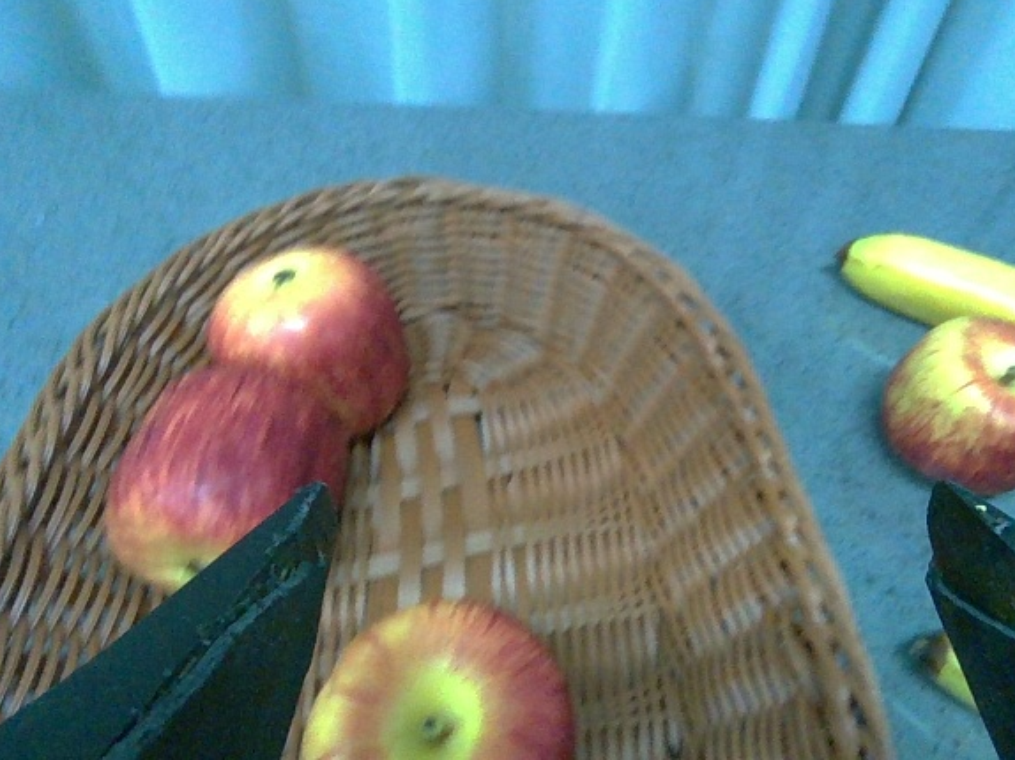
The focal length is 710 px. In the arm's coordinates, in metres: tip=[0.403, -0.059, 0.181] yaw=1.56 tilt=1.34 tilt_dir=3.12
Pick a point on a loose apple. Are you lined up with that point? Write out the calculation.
Loose apple: pixel (982, 405)
Where the gripper would land if lowered straight down: (561, 716)
Error right in the picture ≈ 0.159 m
Error up in the picture ≈ 0.116 m
Picture right, in the arm's axes = (cos(yaw), sin(yaw)) = (cos(1.56), sin(1.56)) = (0.011, 1.000)
Picture up, in the arm's axes = (-sin(yaw), cos(yaw)) = (-1.000, 0.011)
Move = error right * picture right + error up * picture up = 0.159 * (0.011, 1.000) + 0.116 * (-1.000, 0.011) = (-0.114, 0.160) m
Goal = tip + move = (0.403, -0.059) + (-0.114, 0.160) = (0.289, 0.101) m
Length of the move = sqrt((-0.114)^2 + 0.160^2) = 0.196 m
Lined up (within 0.02 m)? 0.196 >= 0.02, so no
